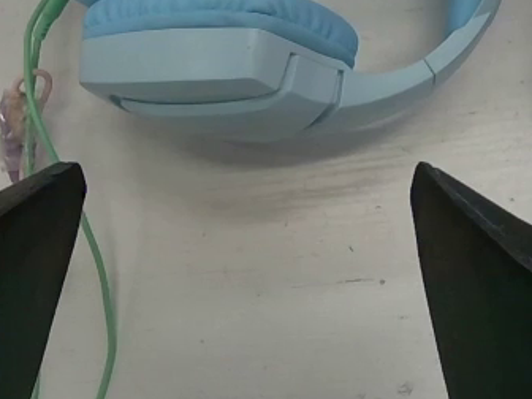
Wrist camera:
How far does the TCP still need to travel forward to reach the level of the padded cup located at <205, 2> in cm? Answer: 9.8 cm.
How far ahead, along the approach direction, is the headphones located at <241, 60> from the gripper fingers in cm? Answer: 7.6 cm.
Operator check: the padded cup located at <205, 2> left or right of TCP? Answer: Left.
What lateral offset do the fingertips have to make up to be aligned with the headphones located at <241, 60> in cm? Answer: Left 0.5 cm.
